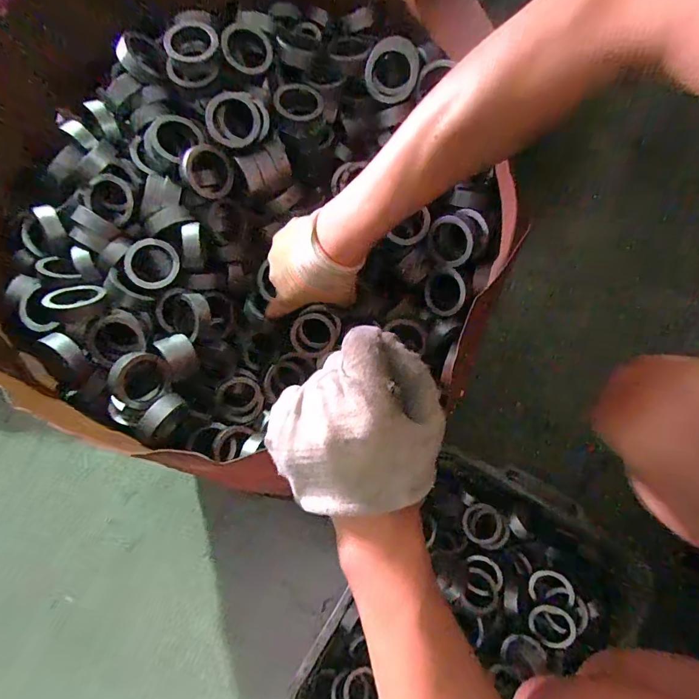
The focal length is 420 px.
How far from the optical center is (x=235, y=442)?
1.489 feet

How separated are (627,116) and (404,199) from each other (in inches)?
5.59

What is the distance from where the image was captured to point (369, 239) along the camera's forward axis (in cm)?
34.2

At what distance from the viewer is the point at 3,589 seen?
73.2cm

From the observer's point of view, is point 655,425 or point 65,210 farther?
point 65,210

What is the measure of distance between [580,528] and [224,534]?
22.15 inches

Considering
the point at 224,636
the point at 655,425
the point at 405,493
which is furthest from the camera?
the point at 224,636

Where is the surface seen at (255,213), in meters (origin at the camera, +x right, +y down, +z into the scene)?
(-0.105, -0.151, 0.465)

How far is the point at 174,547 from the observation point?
715 millimetres

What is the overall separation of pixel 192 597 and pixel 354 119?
2.404 feet

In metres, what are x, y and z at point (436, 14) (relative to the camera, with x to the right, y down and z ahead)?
(0.089, -0.344, 0.428)

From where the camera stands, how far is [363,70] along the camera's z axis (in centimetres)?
44.6

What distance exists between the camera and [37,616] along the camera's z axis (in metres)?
0.700

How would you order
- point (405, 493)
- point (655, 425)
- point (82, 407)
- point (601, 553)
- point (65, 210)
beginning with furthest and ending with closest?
1. point (601, 553)
2. point (65, 210)
3. point (82, 407)
4. point (655, 425)
5. point (405, 493)

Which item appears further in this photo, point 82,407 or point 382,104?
point 382,104

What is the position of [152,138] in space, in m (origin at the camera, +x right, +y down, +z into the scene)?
(-0.198, -0.212, 0.418)

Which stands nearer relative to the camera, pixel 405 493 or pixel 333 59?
pixel 405 493

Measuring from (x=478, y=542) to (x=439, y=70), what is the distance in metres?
0.574

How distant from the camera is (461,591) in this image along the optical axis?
53.0cm

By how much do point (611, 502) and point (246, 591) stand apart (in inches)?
22.30

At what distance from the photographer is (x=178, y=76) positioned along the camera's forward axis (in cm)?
42.9

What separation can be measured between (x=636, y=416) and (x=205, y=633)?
667 mm

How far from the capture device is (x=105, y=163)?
425 mm
